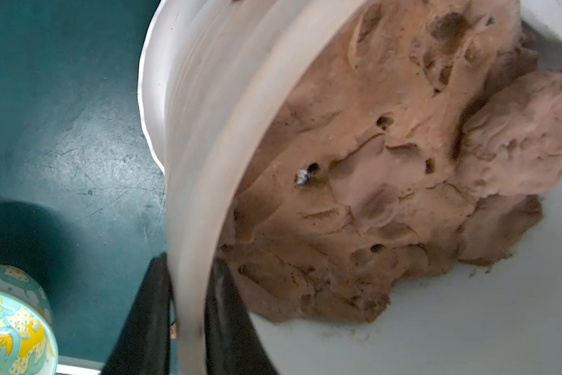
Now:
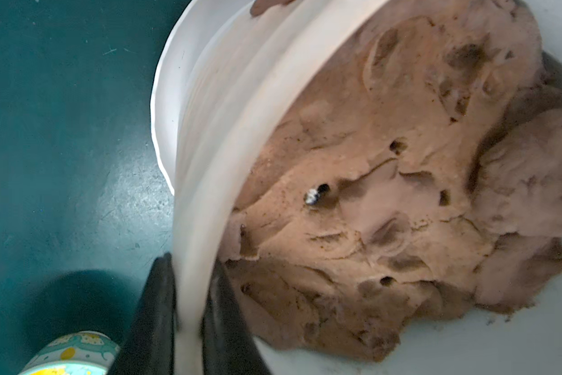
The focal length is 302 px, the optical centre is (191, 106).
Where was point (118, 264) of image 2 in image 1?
[64, 206]
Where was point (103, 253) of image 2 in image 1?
[51, 191]
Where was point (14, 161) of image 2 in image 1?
out of view
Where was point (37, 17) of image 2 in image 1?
out of view
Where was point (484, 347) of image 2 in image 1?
[400, 355]
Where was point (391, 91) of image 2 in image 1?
moved
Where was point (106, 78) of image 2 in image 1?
[111, 8]
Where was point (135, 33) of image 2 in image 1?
out of view
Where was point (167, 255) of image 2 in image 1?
on the gripper
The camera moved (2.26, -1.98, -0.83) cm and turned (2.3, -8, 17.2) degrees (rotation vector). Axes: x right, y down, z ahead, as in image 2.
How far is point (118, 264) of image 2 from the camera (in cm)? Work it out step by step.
Same point in image 1: (64, 206)
Lens distortion: small, but non-square pixels can throw off triangulation
Depth by eye ~ 26.4 cm
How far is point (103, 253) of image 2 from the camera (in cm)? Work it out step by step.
Same point in image 1: (51, 191)
Lens distortion: small, but non-square pixels can throw off triangulation
Depth by eye ~ 26.1 cm
